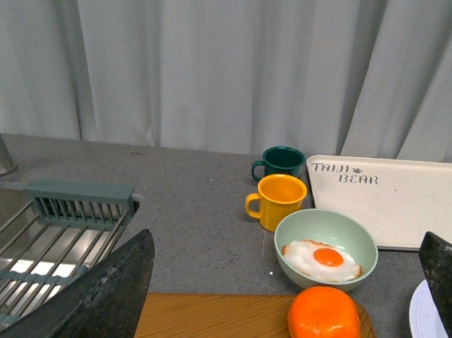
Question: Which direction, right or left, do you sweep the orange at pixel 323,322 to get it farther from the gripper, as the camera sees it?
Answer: Right

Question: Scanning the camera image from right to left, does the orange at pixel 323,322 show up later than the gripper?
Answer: No

